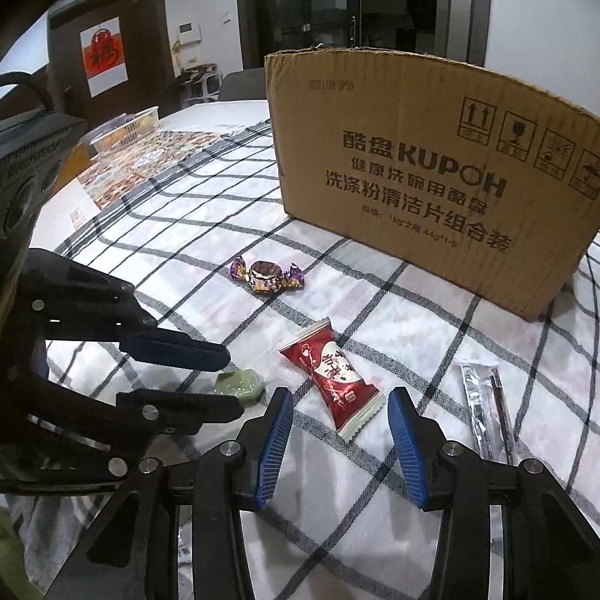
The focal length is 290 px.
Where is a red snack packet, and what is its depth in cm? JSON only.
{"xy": [332, 374], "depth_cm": 14.1}
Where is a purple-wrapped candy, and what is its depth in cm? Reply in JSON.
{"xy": [267, 277], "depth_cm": 18.6}
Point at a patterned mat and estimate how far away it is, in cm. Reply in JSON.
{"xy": [152, 157], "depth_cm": 42.9}
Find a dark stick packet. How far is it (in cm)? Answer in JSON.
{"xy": [486, 416], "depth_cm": 13.0}
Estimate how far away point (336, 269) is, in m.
0.21
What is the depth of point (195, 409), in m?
0.11
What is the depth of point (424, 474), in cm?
7.0
